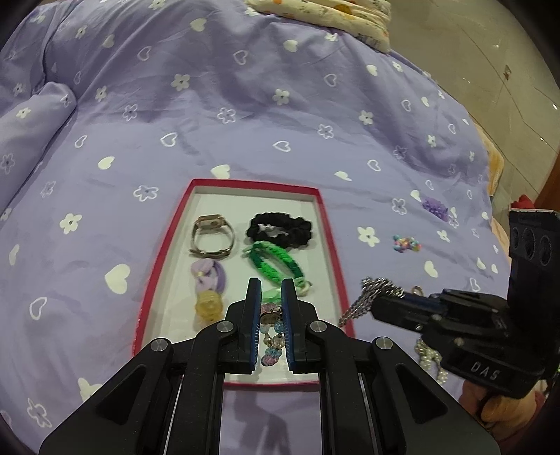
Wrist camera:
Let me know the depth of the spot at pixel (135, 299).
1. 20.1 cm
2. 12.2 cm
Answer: 1
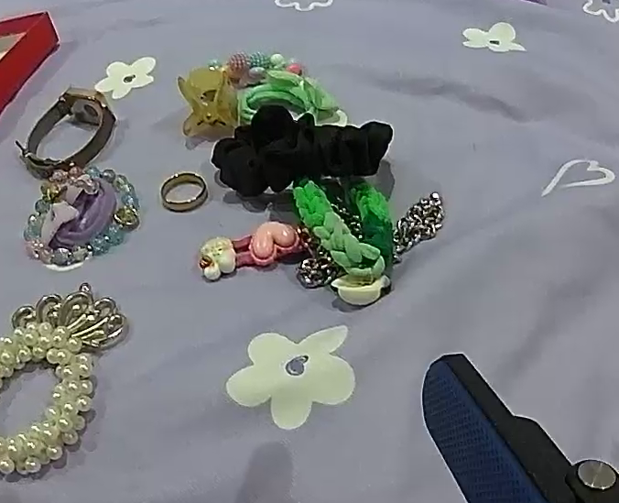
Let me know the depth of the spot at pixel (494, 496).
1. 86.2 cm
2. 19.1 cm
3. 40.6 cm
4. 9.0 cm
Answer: 4
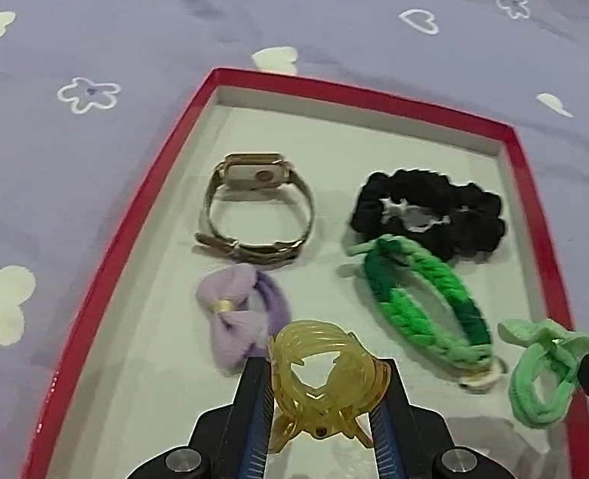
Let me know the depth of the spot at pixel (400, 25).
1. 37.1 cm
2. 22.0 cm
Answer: 1
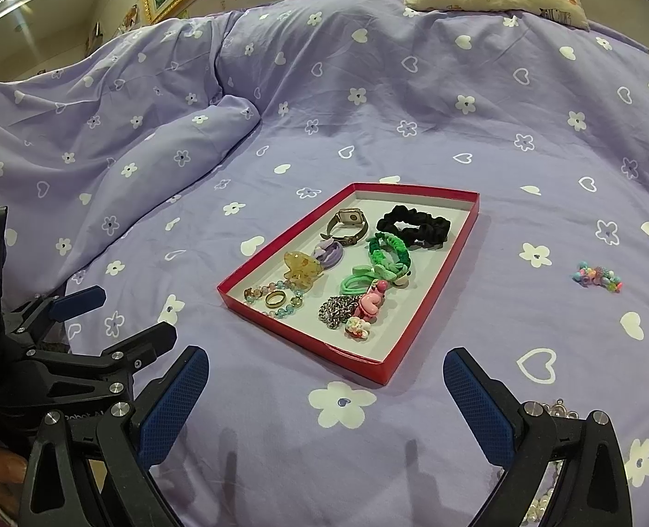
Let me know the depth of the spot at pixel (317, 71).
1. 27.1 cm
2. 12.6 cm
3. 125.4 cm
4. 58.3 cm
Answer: 4
